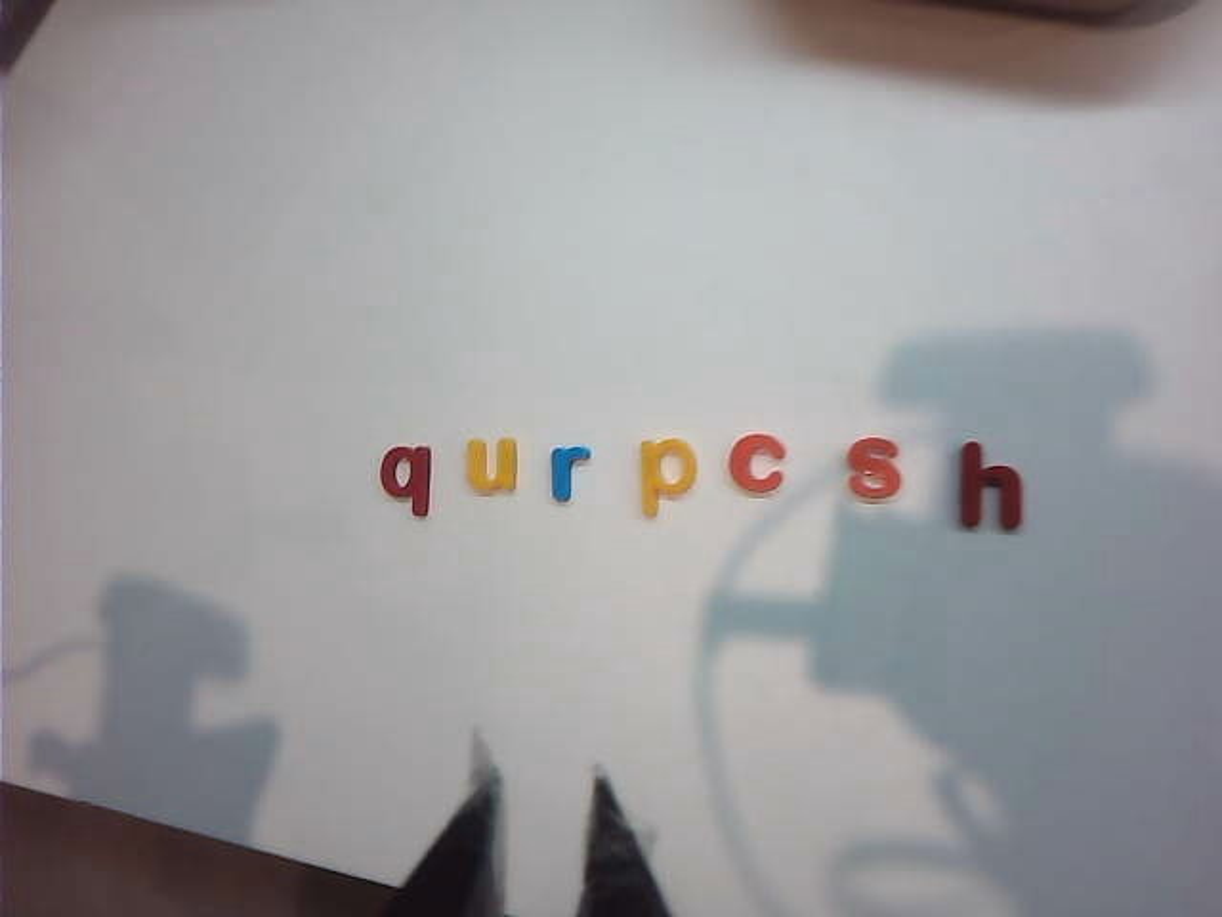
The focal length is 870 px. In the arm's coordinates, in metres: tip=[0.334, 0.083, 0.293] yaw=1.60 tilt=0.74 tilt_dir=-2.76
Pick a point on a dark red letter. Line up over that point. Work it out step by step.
Dark red letter: pixel (974, 476)
Where the gripper would land: (808, 640)
Offset right in the picture: about 0.062 m
Offset up in the picture: about 0.063 m
Picture right, in the arm's axes = (cos(yaw), sin(yaw)) = (cos(1.60), sin(1.60)) = (-0.029, 1.000)
Picture up, in the arm's axes = (-sin(yaw), cos(yaw)) = (-1.000, -0.029)
Move = offset right * picture right + offset up * picture up = 0.062 * (-0.029, 1.000) + 0.063 * (-1.000, -0.029) = (-0.065, 0.060) m
Goal = tip + move = (0.334, 0.083) + (-0.065, 0.060) = (0.269, 0.143) m
Distance to move = sqrt((-0.065)^2 + 0.060^2) = 0.088 m
Lined up before moving (within 0.02 m)? 0.088 >= 0.02, so no
